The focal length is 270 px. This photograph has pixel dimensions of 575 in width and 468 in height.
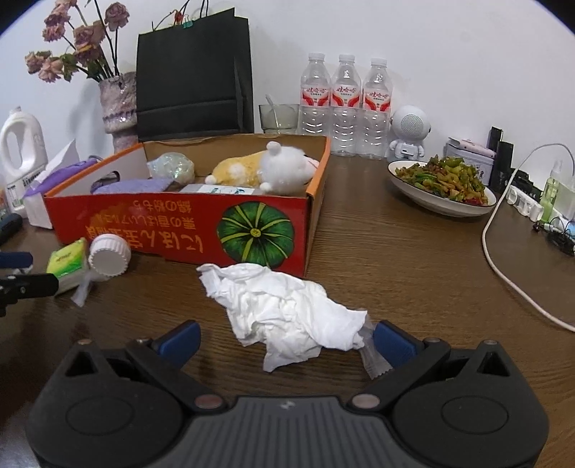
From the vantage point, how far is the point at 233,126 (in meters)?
0.480

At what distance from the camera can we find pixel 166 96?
45.4 cm

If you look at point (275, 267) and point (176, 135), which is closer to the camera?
point (275, 267)

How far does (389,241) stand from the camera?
0.872ft

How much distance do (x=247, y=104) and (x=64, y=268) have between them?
48.1 centimetres

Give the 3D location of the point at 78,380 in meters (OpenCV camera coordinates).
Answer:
(-0.058, 0.033, 0.051)

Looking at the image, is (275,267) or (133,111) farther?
(133,111)

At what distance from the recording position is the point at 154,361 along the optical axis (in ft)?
0.234

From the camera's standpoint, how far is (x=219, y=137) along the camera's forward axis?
37.7 centimetres

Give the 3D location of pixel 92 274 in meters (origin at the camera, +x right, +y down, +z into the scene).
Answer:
(-0.187, 0.014, 0.205)

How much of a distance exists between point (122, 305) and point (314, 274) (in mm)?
164

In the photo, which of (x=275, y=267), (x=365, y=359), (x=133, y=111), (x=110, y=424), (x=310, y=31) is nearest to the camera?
(x=110, y=424)

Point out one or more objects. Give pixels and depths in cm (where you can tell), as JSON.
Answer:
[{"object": "white-capped jar", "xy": [109, 254], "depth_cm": 19.8}, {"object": "crumpled white tissue", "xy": [287, 310], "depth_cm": 15.7}, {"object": "small robot speaker", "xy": [409, 130], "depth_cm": 45.5}, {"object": "red cardboard box", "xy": [179, 223], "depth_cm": 20.2}, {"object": "white cable", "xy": [492, 264]}, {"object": "green tissue pack", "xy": [66, 261], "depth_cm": 20.1}]

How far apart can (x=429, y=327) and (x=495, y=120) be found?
603 millimetres

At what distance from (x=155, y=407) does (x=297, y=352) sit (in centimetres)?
10.6

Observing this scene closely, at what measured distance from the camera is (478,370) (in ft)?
0.202

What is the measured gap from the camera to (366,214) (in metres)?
0.314

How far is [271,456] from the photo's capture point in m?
0.040
